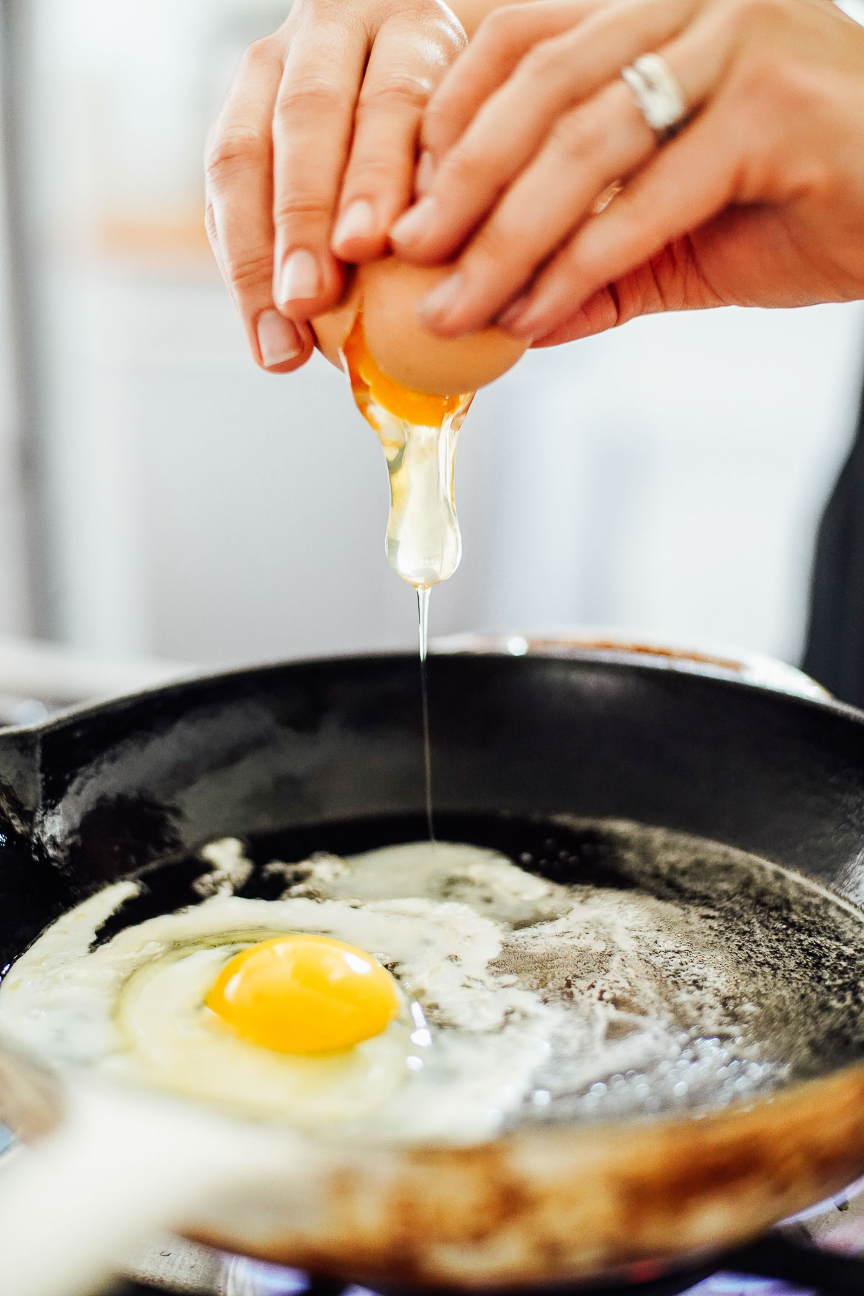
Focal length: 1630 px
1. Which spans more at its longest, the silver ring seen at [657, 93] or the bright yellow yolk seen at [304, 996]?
The bright yellow yolk is bigger.
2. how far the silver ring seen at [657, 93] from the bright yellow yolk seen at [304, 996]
About 21.5 centimetres apart.
